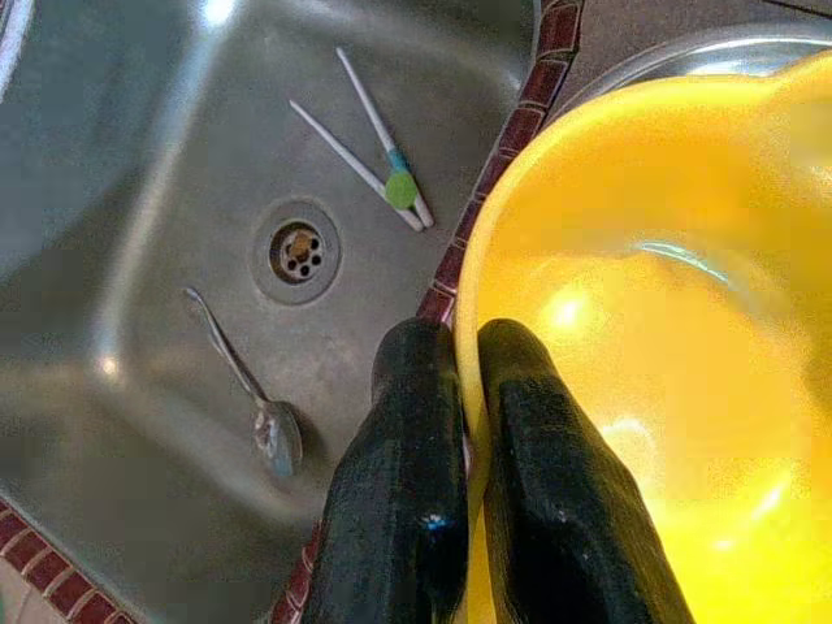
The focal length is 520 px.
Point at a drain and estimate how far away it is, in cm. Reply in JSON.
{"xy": [295, 256], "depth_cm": 42.3}
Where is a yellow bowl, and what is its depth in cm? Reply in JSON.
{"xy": [654, 234], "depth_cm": 13.0}
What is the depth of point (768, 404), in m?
0.13
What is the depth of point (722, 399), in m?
0.13
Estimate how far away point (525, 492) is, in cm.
6.1
